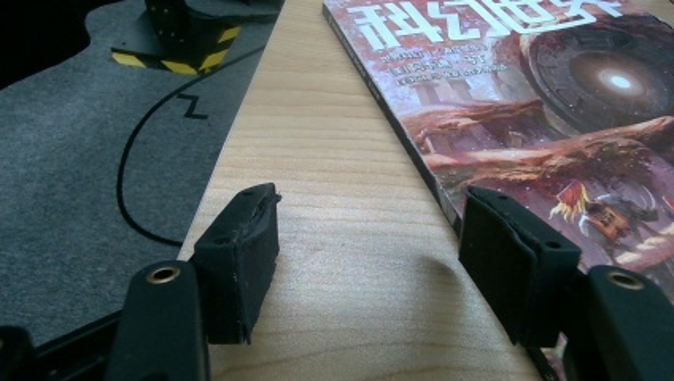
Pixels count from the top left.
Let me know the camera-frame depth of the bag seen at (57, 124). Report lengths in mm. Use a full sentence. I don't see any bag in this image.
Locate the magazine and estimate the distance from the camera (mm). (539, 102), 158 millimeters
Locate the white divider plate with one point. I can't find the white divider plate in this picture.
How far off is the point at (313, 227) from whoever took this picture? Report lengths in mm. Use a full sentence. From the lens, the point at (313, 227) is about 114 millimeters away.
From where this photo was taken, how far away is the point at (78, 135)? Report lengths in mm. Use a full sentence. Measured from the camera, the point at (78, 135) is 943 millimeters away.
